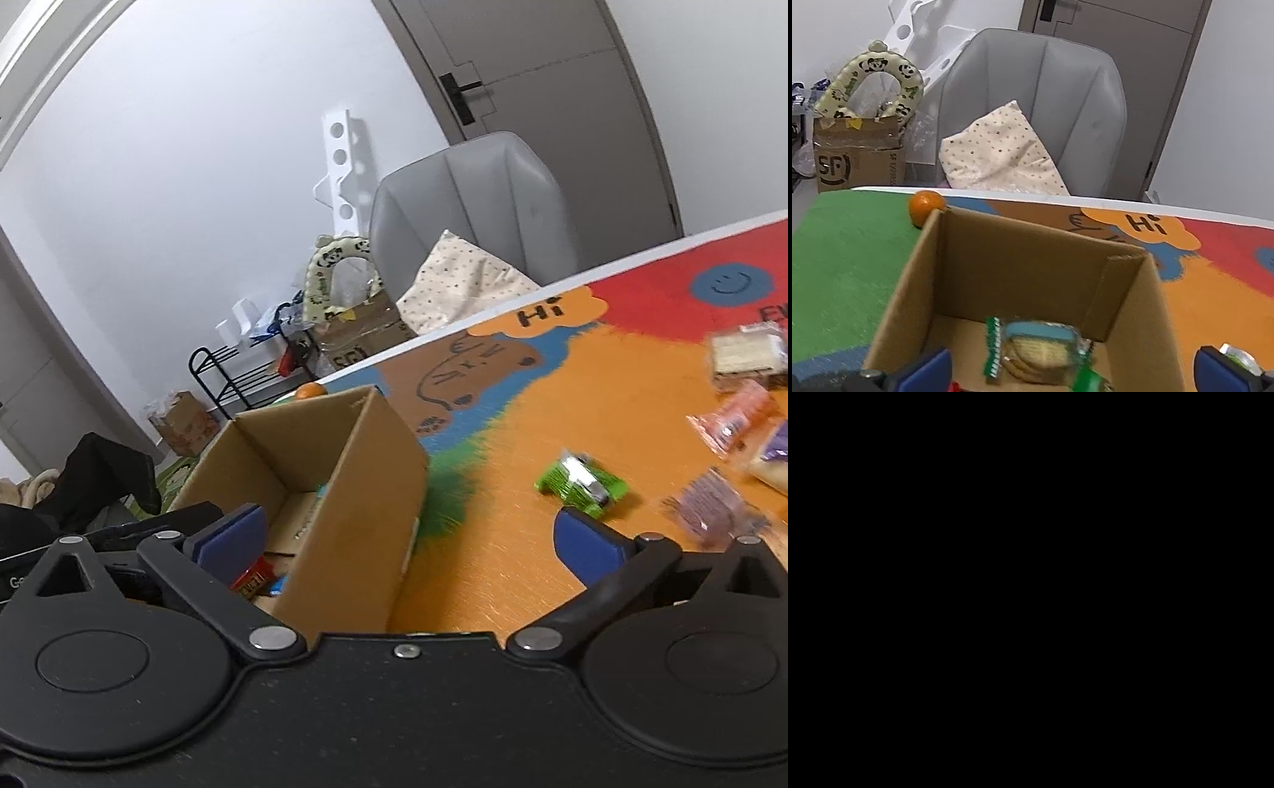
What distance separates the grey chair at (1040, 113) from the camera? Answer in centimeters.
=> ~108.3 cm
Guess how far the open cardboard box at (1155, 321) is from the lens. Answer in centimeters.
=> ~23.8 cm
Tell me the distance between the camera and pixel (912, 167). Answer in centimeters.
=> ~188.7 cm
Measure how far pixel (912, 167) and the grey chair at (1040, 113) are from each other. Answer in centimeters.
=> ~100.1 cm
Which is nearer to us in this shot, pixel (1043, 372) or pixel (904, 72)?
=> pixel (1043, 372)
Give me the depth of the biscuit pack at (1035, 349). Answer in centimeters.
=> ~27.4 cm
Estimate depth: pixel (1100, 8). Answer in centimeters.
=> ~177.8 cm
In this image, which is closer: pixel (1135, 223) or pixel (850, 46)?
=> pixel (1135, 223)
